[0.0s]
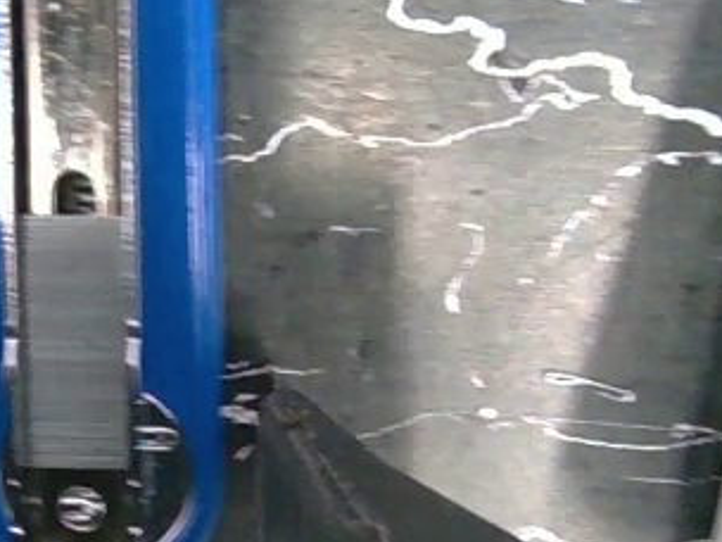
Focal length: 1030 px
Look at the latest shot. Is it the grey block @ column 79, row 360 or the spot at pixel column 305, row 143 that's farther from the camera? The spot at pixel column 305, row 143
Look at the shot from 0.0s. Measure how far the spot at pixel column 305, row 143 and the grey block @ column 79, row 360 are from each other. 1.9 inches
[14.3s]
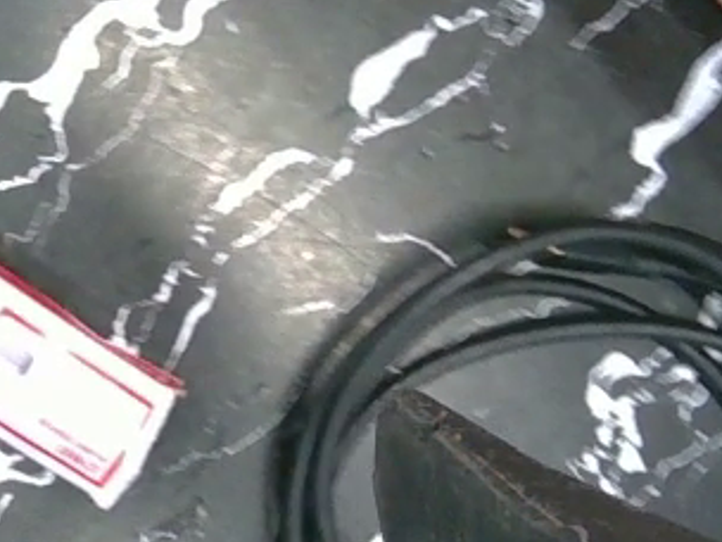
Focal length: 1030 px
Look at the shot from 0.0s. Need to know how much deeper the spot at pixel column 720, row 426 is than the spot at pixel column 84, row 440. 1.7 inches
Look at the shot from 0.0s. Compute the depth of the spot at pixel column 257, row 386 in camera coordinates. 6.1 inches
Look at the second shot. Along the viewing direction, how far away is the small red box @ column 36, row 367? 8.9 inches
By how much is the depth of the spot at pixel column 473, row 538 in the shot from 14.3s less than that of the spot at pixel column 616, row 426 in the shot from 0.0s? 2.1 inches
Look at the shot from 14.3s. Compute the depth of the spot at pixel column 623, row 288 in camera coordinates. 11.1 inches
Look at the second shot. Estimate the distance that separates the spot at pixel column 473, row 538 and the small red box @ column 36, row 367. 5.7 inches
